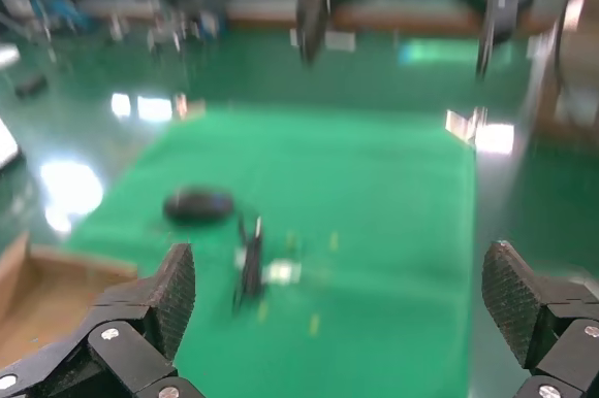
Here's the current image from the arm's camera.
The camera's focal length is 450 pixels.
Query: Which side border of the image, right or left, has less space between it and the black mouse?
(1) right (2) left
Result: (2)
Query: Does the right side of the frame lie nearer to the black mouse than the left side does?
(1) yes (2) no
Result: (2)
